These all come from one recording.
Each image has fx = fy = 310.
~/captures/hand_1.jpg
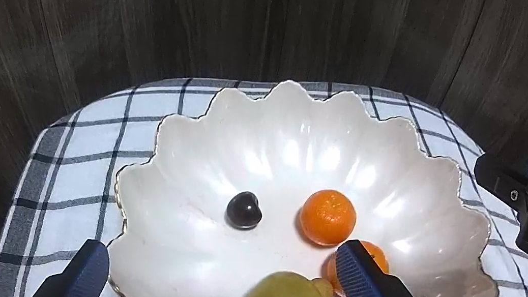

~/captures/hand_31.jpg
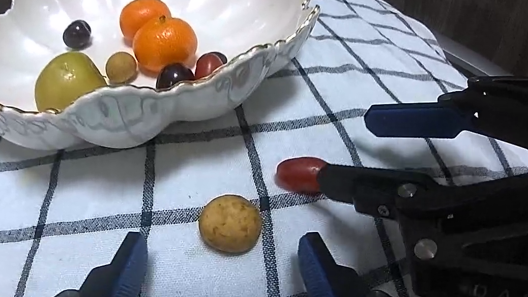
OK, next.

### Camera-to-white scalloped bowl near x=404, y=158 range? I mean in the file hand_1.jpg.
25.8 centimetres.

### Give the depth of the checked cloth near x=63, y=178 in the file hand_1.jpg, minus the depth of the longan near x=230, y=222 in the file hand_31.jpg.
14.7 centimetres.

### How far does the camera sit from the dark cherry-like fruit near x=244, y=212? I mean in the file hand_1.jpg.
23.7 centimetres.

